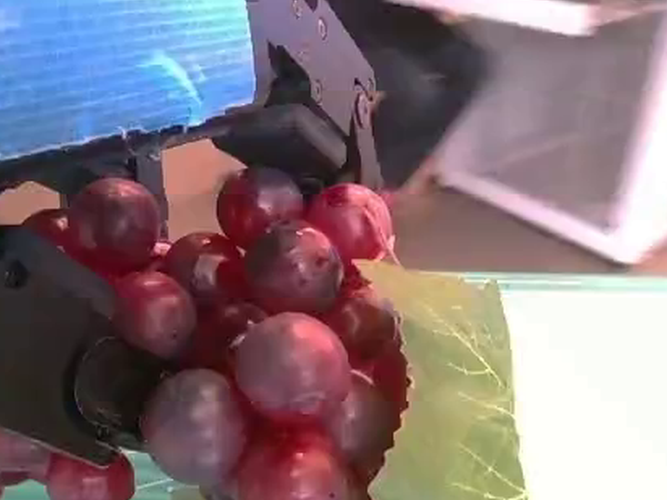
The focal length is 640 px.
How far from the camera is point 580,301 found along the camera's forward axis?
0.381m

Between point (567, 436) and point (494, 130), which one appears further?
point (494, 130)

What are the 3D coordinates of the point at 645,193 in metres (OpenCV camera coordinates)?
(0.784, -0.144, 1.698)

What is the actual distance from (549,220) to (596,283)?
1.553 meters

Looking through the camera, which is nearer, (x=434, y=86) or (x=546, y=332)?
(x=546, y=332)

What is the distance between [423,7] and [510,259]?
739 mm

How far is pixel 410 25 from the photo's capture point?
147.9cm

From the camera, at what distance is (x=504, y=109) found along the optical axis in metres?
1.785

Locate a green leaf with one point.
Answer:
(450, 424)

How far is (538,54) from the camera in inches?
65.31

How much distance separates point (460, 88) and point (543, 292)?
1.233 metres

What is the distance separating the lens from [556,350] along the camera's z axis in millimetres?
341

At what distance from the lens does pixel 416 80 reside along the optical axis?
5.037 feet

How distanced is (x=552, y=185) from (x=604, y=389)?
1.605 m

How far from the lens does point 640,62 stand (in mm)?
1562

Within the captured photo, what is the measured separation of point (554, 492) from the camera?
0.262 m

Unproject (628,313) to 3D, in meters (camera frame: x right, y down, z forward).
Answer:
(0.163, 0.035, 0.373)
